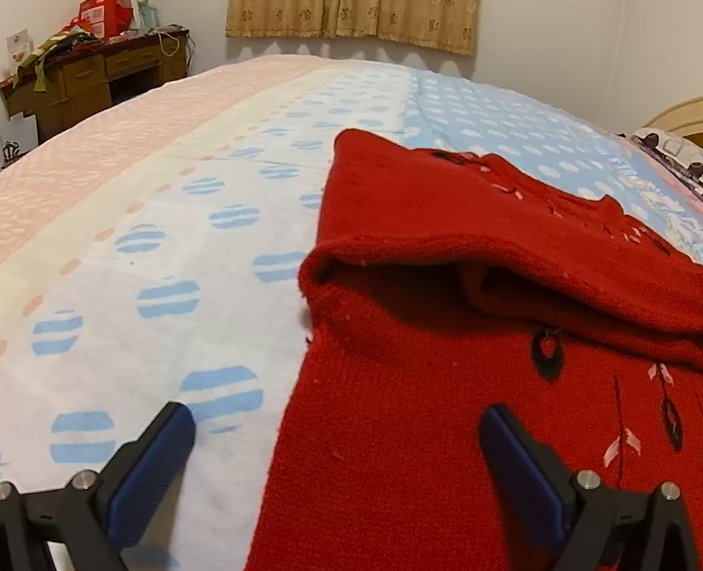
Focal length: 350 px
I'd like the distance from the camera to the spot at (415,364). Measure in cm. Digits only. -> 11.7
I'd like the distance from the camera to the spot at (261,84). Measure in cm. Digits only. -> 51.3
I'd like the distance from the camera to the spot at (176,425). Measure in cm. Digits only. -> 8.5
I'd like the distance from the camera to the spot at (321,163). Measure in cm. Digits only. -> 26.4
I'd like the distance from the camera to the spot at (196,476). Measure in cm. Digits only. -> 8.5
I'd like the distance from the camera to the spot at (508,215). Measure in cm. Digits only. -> 17.2
